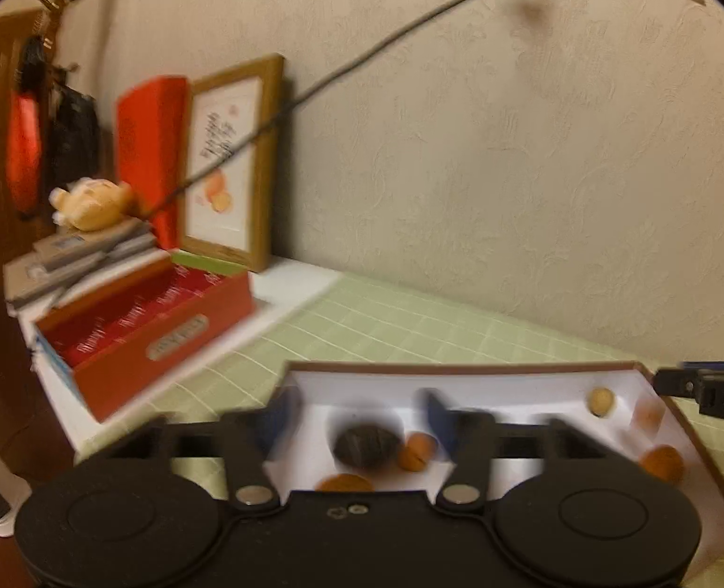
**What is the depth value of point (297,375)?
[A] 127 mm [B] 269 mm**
B

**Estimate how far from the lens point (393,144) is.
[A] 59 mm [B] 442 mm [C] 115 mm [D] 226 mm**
B

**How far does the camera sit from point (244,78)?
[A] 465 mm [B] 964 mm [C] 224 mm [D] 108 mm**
A

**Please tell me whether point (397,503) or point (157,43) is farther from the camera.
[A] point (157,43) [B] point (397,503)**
A

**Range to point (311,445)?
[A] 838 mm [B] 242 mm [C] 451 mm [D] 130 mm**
B

